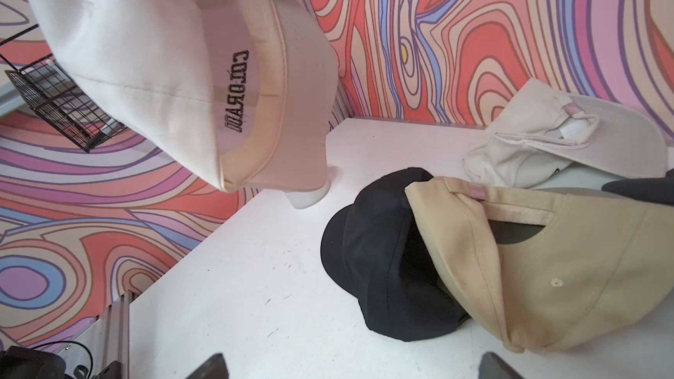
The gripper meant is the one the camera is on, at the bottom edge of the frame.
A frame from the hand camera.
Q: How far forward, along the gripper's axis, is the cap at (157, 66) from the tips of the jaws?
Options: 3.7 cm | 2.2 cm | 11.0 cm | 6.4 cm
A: 11.0 cm
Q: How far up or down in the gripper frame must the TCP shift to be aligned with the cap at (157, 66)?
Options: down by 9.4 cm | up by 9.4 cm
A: up by 9.4 cm
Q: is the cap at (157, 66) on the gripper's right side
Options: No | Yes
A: No
